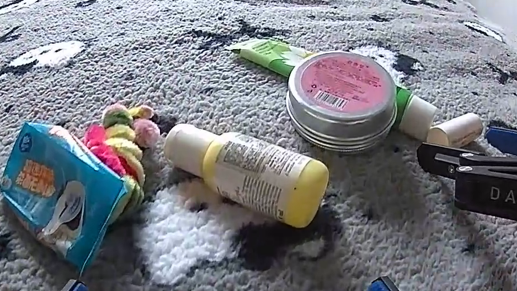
After a vertical flip of this frame, where would the blue tissue packet at (59, 197) appear: right or left? Left.
If the picture were mirrored vertically, on which side of the yellow bottle at (246, 173) would the blue tissue packet at (59, 197) show up, left or right? Left.
When a scanner sweeps this picture from top to bottom, does it reach the colourful scrunchie later than the blue tissue packet at (59, 197)? No.
If a hook dragged the colourful scrunchie horizontally until it reached the nearer side edge of the picture, would it move right or left? Left.
Suppose this picture is shown in a mirrored, selfie-style preview. Does the colourful scrunchie appear on the left or right side of the yellow bottle at (246, 173)? Right.
